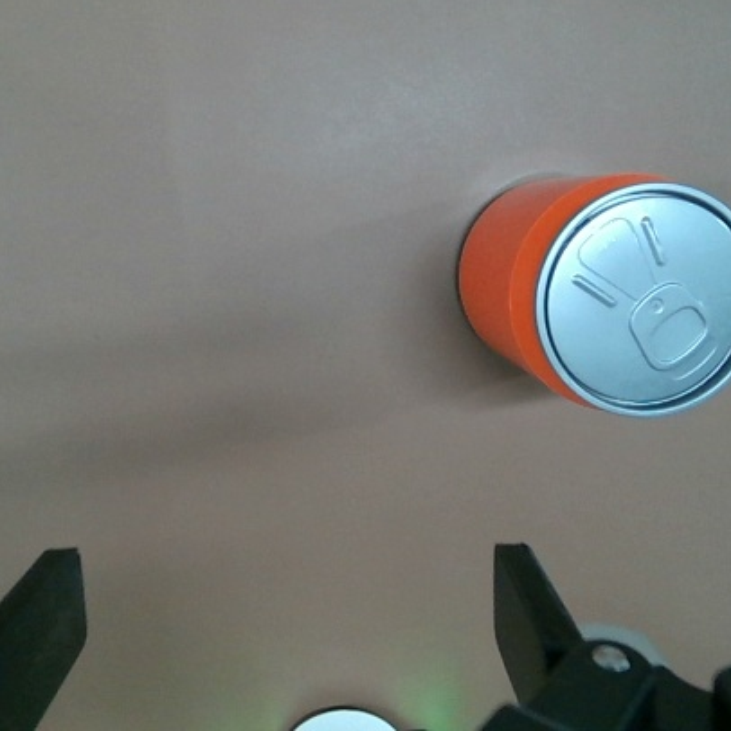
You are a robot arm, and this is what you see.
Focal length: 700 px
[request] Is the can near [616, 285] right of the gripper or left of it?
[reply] right
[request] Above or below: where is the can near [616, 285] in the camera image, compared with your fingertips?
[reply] above
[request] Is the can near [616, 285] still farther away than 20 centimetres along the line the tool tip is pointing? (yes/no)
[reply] yes
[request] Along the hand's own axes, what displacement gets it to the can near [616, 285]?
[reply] 20.8 centimetres to the right / 3.4 centimetres up / 32.2 centimetres forward
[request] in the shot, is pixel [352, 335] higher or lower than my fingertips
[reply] higher
